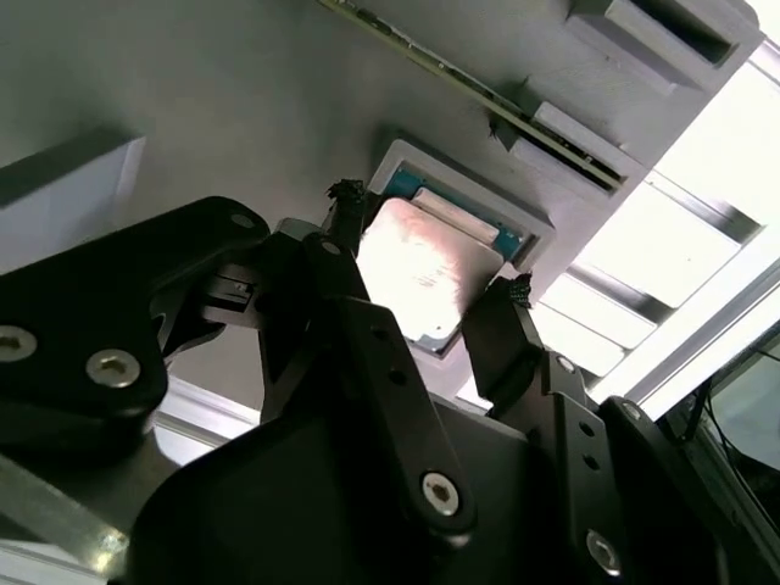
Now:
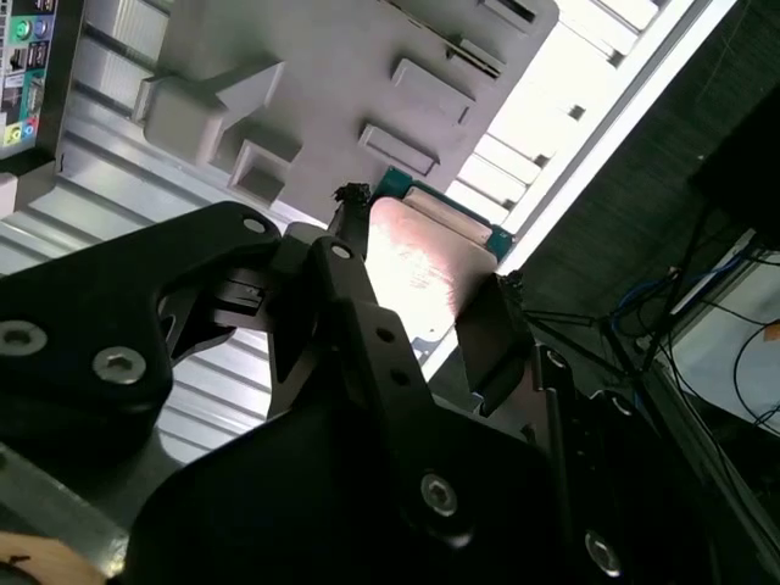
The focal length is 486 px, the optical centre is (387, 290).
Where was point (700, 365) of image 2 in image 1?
[742, 416]
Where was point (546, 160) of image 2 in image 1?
[674, 309]
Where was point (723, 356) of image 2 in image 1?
[769, 408]
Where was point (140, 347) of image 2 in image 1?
on the gripper
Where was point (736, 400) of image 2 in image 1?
[776, 451]
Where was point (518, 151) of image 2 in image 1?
[623, 295]
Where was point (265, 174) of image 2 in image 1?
hidden
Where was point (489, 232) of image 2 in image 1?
moved
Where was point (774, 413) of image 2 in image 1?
out of view
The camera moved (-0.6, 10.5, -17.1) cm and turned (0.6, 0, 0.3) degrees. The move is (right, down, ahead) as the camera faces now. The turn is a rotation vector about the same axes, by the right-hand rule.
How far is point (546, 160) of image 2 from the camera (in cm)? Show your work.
In image 1: (674, 309)
Lens distortion: small
With the camera's turn undone = (674, 309) rotated by (-0.6, 0, -0.3) degrees = (674, 313)
Shift in y = 313 - 160 = 153 px
Pixels from centre = 313 - 290 = 23 px
Depth = (focal length * move down - pixels from centre * move ahead) / shift = (486 * 10.5 - 23 * (-17.1)) / 153 = (5103 - (-393.3)) / 153 = 5496.3 / 153 = 35.9 cm
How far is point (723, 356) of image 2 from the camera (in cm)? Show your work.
In image 1: (769, 408)
Lens distortion: small
With the camera's turn undone = (769, 408) rotated by (-0.6, 0, -0.3) degrees = (771, 411)
Shift in y = 411 - 356 = 55 px
Pixels from centre = 411 - 290 = 121 px
Depth = (focal length * move down - pixels from centre * move ahead) / shift = (486 * 10.5 - 121 * (-17.1)) / 55 = (5103 - (-2069.1)) / 55 = 7172.1 / 55 = 130.4 cm
